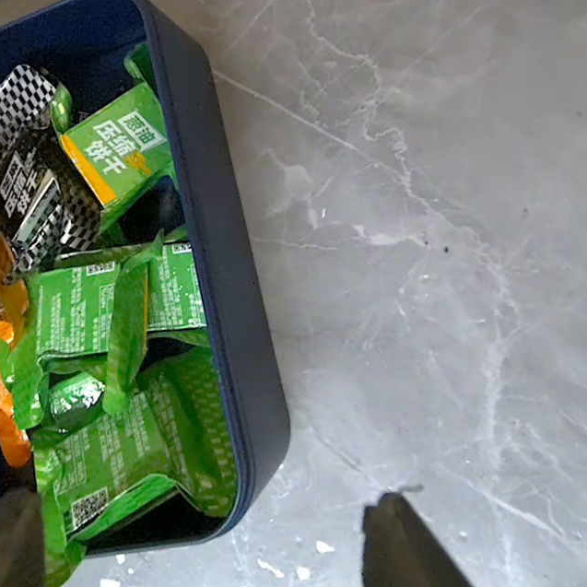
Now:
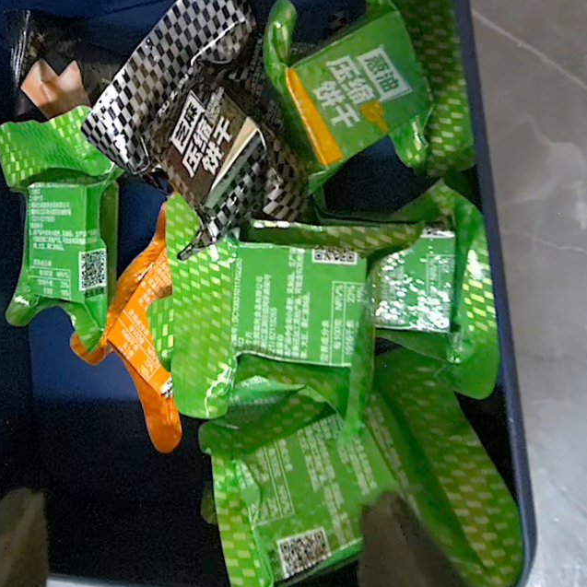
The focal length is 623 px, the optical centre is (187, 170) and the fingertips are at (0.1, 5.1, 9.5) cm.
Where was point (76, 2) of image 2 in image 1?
out of view
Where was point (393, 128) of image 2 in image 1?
[157, 170]
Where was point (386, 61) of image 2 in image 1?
[142, 120]
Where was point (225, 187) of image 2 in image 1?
[33, 224]
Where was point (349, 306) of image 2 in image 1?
[110, 303]
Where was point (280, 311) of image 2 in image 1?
[67, 319]
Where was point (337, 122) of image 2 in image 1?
[108, 170]
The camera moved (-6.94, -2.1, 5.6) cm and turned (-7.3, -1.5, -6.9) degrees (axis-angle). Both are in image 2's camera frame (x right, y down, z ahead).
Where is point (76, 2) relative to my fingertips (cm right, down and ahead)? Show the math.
Same point in image 1: out of view, so can't triangulate
Depth ≈ 24.5 cm
Right of the camera ≈ -4.4 cm
Down from the camera ≈ -6.2 cm
From the fingertips = (right, down, depth) − fingertips = (-4.4, -6.2, 24.5) − (0.1, 5.1, 9.5) = (-4.5, -11.3, 15.0) cm
If I closed now, would that point be between the fingertips? no
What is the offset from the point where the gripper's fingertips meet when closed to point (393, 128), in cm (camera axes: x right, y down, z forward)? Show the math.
Same point in image 1: (157, 170)
Lens distortion: small
Without the rotation = (157, 170) rotated by (7.3, 1.5, 6.9) degrees = (178, 88)
Shift in x = 178 − 393 = -215 px
Pixels from centre = 178 − 187 = -9 px
Depth = (focal length × move right − pixels from centre × move ahead) / shift = (623 × (-6.94) − (-9) × 5.6) / (-215) = (-4323.62 − (-50.4)) / (-215) = -4273.22 / (-215) = 19.9 cm
Right of the camera = (x − centre x) × depth / focal length = (393 − 187) × 19.9 / 623 = 6.6 cm
Down from the camera = (y − centre y) × depth / focal length = (128 − 170) × 19.9 / 623 = -1.3 cm
From the fingertips = (right, down, depth) − fingertips = (6.6, -1.3, 19.9) − (0.1, 5.1, 9.5) = (6.5, -6.4, 10.4) cm
If I closed now, would that point be between the fingertips? no
